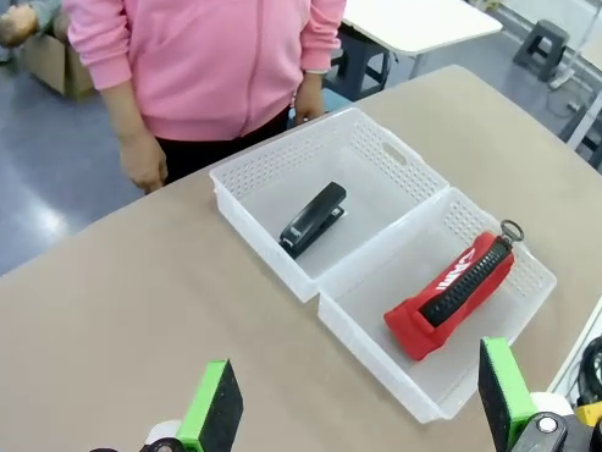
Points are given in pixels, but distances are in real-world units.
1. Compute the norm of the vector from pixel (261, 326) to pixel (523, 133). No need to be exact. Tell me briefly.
About 29 inches, straight-line.
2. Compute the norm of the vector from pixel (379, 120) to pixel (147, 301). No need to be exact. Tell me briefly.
About 21 inches, straight-line.
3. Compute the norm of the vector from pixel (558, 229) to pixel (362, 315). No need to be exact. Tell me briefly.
About 18 inches, straight-line.
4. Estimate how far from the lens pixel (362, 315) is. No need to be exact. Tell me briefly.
Estimated at 22 inches.
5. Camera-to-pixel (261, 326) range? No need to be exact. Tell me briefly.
Looks like 21 inches.
